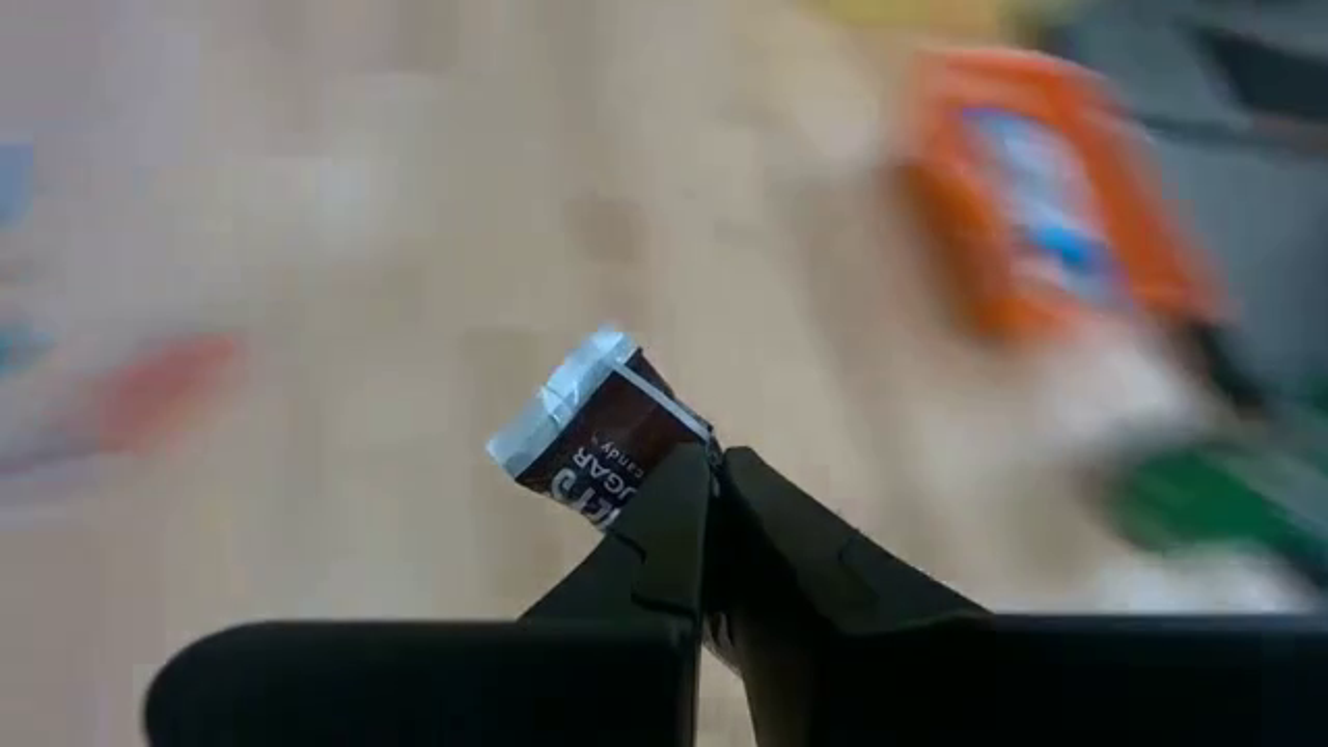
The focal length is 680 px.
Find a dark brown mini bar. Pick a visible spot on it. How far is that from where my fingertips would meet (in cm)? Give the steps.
Where the fingertips would meet: at (728, 486), depth: about 10.9 cm
Dark brown mini bar: at (596, 440), depth: about 10.6 cm
Forward = object depth - fingertip depth = 10.6 - 10.9 = -0.3 cm
Right of the fingertips: about -2.1 cm
Down from the fingertips: about -0.8 cm
Distance = sqrt(forward^2 + right^2 + down^2) = sqrt((-0.3)^2 + (-2.1)^2 + (-0.8)^2) = 2.3 cm
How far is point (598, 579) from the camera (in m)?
0.065
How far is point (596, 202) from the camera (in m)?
0.301
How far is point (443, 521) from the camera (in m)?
0.230
